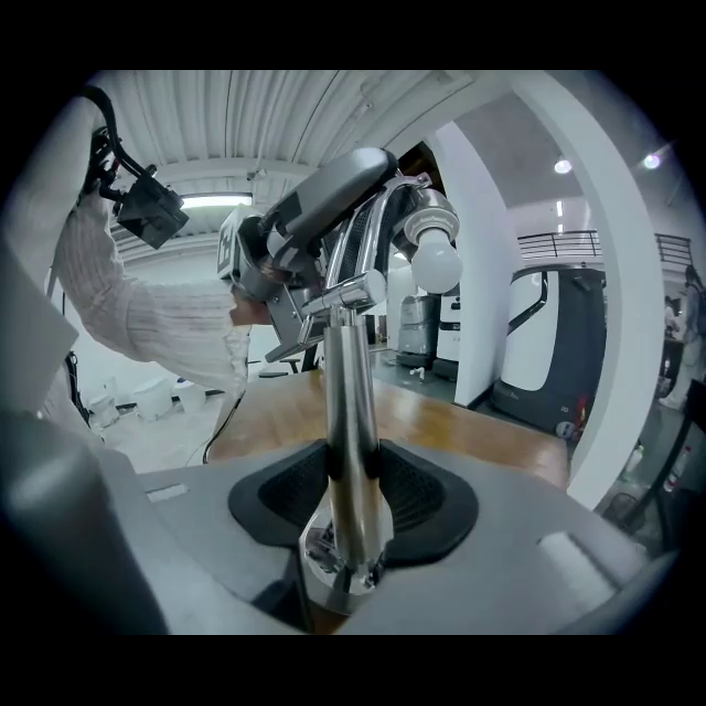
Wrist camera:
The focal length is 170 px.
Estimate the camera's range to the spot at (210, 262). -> Roughly 2.0 metres.
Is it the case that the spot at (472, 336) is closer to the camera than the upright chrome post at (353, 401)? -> No.
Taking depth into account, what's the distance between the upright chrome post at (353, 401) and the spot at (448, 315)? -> Roughly 1.9 metres.
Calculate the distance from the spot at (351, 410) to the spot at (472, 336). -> Roughly 1.1 metres.
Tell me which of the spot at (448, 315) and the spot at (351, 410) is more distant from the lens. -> The spot at (448, 315).
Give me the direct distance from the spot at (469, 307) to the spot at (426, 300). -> Roughly 1.3 metres.
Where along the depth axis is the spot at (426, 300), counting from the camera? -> Roughly 2.1 metres.
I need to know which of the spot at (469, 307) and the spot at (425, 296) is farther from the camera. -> The spot at (425, 296).
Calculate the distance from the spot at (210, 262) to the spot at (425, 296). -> Roughly 3.4 metres.
